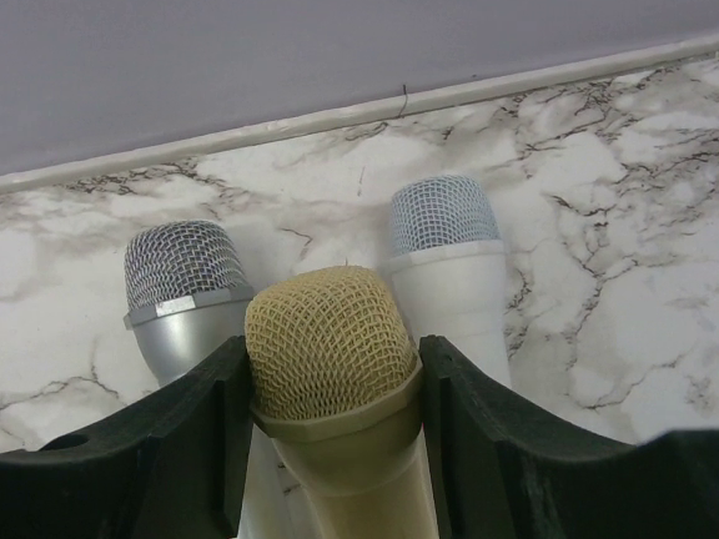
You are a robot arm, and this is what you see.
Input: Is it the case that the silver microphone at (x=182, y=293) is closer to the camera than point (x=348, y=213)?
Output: yes
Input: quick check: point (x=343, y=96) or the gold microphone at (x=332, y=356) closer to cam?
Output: The gold microphone at (x=332, y=356), it seems.
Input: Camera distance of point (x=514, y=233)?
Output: I'd say 230 mm.
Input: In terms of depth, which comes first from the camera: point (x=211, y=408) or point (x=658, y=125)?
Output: Point (x=211, y=408), by the look of it.
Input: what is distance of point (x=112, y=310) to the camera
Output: Point (x=112, y=310) sits about 212 mm away.
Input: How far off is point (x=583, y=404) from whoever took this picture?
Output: It's 218 mm away.
